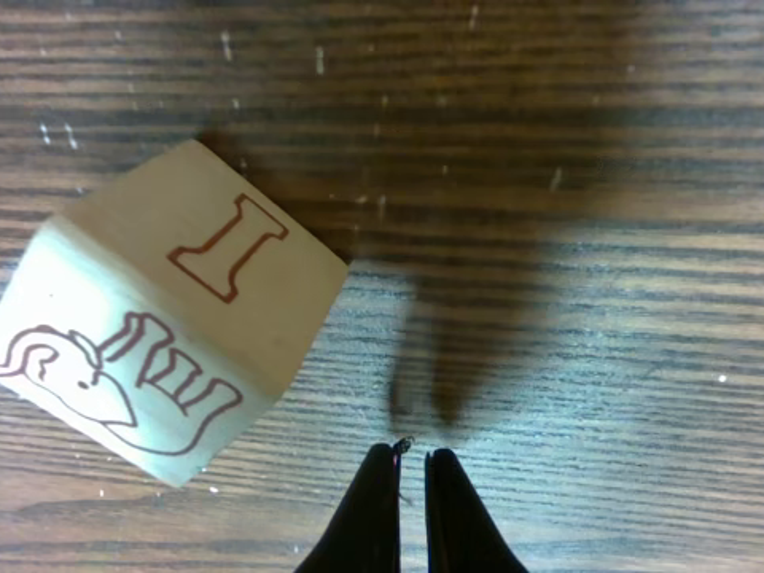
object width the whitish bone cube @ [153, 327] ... 3.1 cm
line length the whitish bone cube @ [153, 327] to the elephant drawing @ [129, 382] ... 0.9 cm
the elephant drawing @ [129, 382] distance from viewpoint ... 6.0 cm
